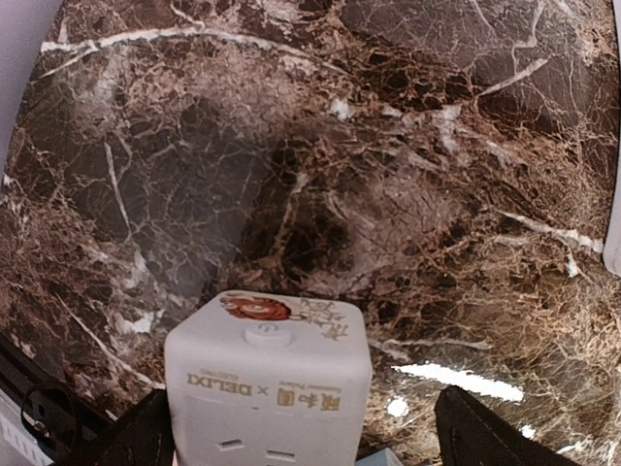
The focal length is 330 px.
how far to the white cube plug adapter at (x=268, y=371) from the fingertips
Tell me briefly.
Around 30 millimeters, I'd say.
